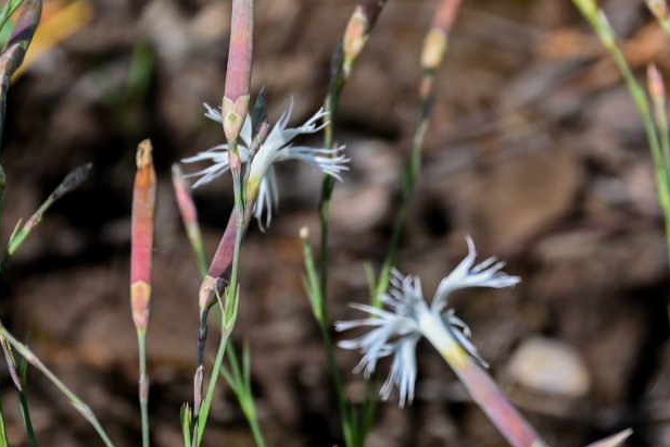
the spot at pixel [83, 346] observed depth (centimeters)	30.0
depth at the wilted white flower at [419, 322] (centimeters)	18.0
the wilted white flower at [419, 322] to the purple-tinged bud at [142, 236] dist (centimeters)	3.6
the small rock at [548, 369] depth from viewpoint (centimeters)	30.2
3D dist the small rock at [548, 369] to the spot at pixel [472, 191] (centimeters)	4.6
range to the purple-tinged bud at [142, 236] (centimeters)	18.0
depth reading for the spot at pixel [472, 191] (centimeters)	32.8
